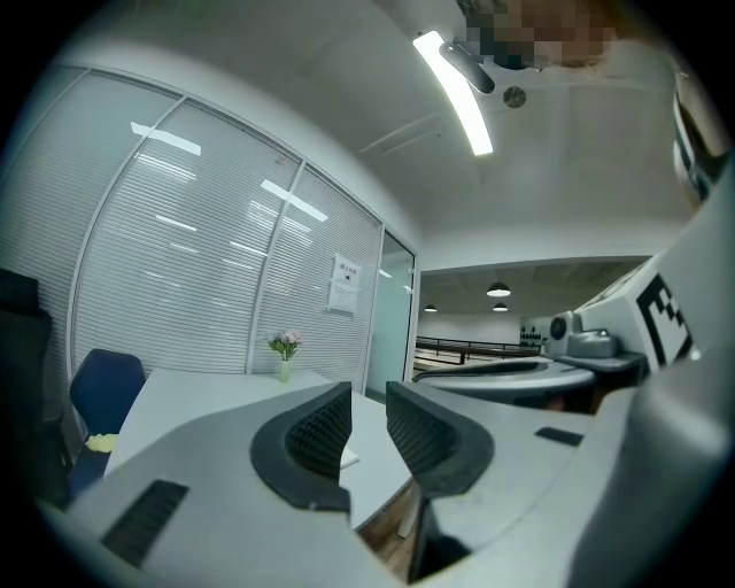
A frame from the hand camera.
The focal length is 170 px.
Under 40 centimetres from the camera, point <265, 254>? (yes/no)
Answer: No
Does the gap between the lens and point <311, 289> exceed 80 centimetres? (yes/no)
Answer: Yes
Camera distance of point <332, 386>? A rough figure will do. Say it as you would aloud.
Answer: Ten centimetres
How far does point <433, 389> lie from the point of view of this shot? A rough figure will do. Say it as you would aloud.
Answer: Nine centimetres
